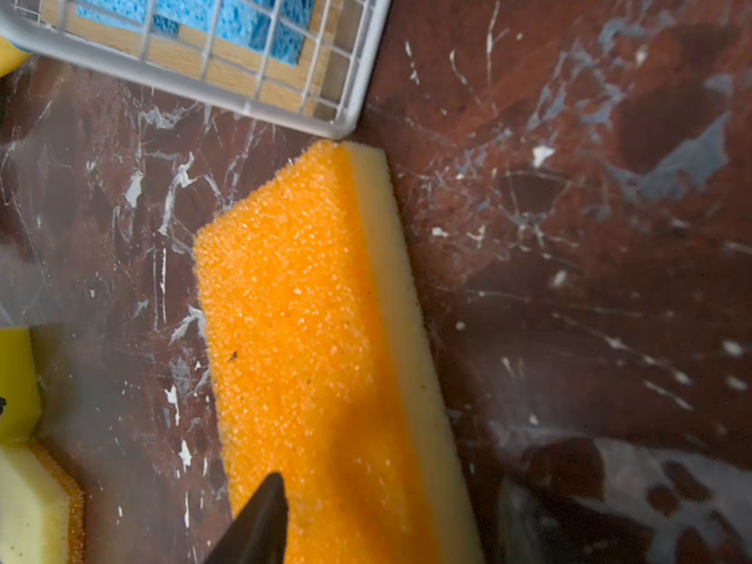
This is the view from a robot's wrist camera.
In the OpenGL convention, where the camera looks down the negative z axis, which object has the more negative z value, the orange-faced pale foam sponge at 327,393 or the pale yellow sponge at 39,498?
the pale yellow sponge
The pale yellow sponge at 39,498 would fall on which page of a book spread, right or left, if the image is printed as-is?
left
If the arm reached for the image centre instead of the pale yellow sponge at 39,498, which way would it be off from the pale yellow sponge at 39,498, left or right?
right
